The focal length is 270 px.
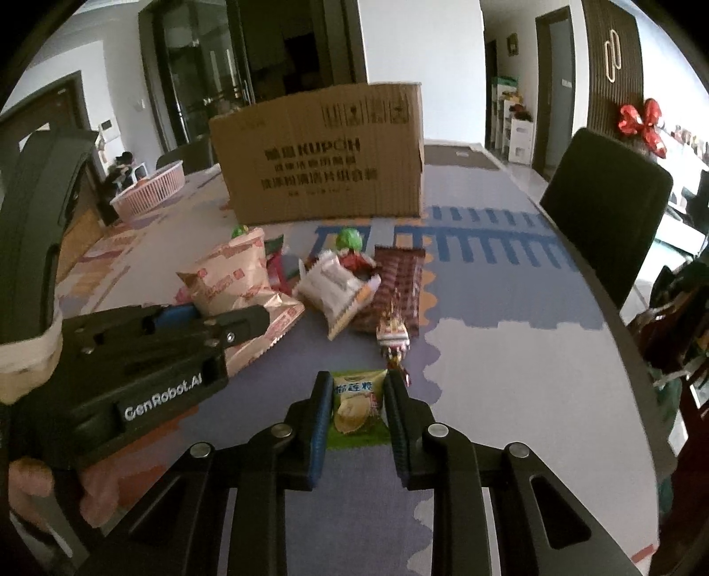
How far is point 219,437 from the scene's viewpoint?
0.138m

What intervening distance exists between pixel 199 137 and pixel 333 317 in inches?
84.31

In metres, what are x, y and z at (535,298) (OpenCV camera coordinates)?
(0.145, -0.005, 0.190)

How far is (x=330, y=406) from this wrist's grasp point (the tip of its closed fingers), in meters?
0.032

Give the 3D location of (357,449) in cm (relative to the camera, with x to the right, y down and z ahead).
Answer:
(0.0, 7.7, 13.0)

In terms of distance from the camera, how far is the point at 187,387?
0.070 meters

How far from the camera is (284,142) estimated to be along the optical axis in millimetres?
241

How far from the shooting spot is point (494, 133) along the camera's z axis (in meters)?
2.965

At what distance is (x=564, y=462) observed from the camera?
10.1 centimetres

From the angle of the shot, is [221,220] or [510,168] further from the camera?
[510,168]

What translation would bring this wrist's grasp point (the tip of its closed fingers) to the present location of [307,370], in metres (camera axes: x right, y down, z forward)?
(-0.034, 0.006, 0.040)

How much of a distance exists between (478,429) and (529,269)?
6.36 inches

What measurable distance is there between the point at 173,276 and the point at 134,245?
9.53 inches

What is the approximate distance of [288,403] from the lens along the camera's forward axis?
0.505 feet

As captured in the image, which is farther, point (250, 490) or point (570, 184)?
point (570, 184)

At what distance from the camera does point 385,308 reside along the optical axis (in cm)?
17.3

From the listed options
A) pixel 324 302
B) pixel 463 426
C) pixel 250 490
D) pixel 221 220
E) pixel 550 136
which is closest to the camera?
pixel 250 490

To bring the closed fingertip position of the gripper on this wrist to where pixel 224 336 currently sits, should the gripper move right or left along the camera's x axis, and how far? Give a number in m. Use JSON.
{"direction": "left", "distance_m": 0.060}

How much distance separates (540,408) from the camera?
12.9 cm

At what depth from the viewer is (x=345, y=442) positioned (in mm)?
101

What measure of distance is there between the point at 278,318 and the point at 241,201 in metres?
0.214

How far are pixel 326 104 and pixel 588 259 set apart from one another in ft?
2.114

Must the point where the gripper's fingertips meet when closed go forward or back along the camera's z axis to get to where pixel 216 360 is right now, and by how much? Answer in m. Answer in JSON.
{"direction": "back", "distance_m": 0.047}

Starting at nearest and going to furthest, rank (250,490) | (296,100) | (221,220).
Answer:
(250,490), (296,100), (221,220)

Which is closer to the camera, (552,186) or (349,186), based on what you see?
(349,186)

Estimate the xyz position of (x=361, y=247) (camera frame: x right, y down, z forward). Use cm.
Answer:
(0.3, -5.2, 24.3)

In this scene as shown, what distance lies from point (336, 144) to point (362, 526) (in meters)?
0.301
